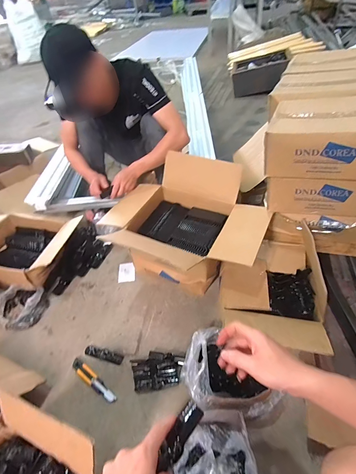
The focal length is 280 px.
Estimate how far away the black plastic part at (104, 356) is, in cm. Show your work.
Edges: (85, 348), (123, 360)
Real size across the line of sight ≈ 12.9 cm
Size in pixels = √((123 - 85)² + (360 - 348)²) = 40 px
Distance = focal length · real size / size in pixels = 280 · 12.9 / 40 = 90.3 cm
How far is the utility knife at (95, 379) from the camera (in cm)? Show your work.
Edges: (73, 361), (115, 402)
Real size across the line of sight ≈ 17.7 cm
Size in pixels = √((115 - 73)² + (402 - 361)²) = 59 px
Distance = focal length · real size / size in pixels = 280 · 17.7 / 59 = 84.0 cm
